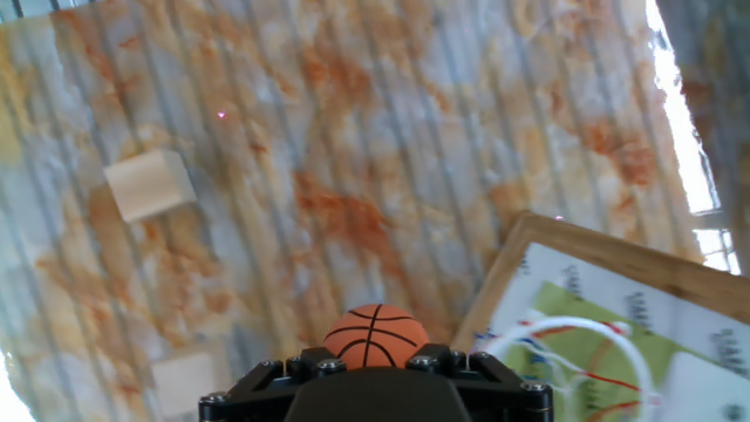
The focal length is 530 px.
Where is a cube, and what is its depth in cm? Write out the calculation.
Location: (149, 179)
Edge pixels: (139, 155), (160, 212)
Size in pixels = √((160 - 139)² + (212 - 155)²) = 61 px
Actual size ≈ 6.1 cm
Depth = focal length × actual size / size in pixels = 530 × 6.1 / 61 = 53.0 cm
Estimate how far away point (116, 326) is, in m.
0.605
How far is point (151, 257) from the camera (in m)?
0.602
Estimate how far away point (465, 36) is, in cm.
60.3
